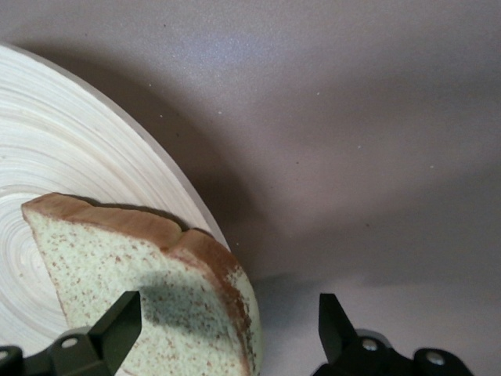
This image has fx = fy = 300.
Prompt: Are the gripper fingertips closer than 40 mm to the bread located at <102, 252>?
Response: no

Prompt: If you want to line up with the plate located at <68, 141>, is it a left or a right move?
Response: left

